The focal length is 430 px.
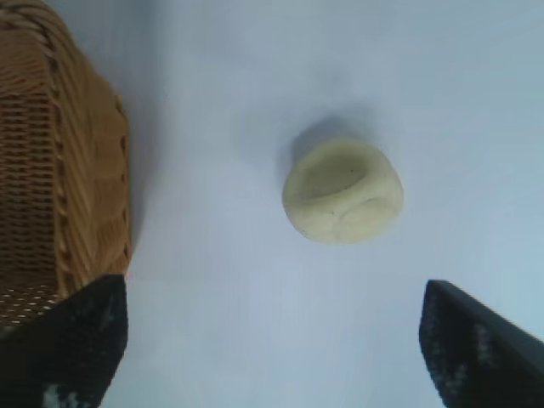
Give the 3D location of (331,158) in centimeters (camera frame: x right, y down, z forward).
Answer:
(3.2, -2.0, 24.3)

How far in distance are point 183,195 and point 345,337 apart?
130 mm

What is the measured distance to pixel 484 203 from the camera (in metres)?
0.229

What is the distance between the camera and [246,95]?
0.259 metres

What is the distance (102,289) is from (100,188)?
136 mm

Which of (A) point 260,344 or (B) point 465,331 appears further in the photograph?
(A) point 260,344

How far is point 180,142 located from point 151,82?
0.043 metres

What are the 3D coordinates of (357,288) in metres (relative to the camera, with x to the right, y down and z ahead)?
(0.047, 0.054, 0.250)

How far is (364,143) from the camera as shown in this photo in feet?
0.793

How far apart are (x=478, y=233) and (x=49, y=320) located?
20.7 centimetres

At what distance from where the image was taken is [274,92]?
25.5 cm

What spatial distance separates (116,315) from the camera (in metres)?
0.112

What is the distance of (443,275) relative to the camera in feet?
0.782

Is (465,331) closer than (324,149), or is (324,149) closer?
(465,331)

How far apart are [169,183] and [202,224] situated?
34mm

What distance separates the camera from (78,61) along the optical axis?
208 millimetres

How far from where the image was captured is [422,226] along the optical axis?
9.37 inches

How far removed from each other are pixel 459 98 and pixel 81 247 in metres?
0.203

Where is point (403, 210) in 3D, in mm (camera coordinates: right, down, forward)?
(71, 9, 241)

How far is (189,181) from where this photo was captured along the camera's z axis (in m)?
0.272

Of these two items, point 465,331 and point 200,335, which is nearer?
point 465,331
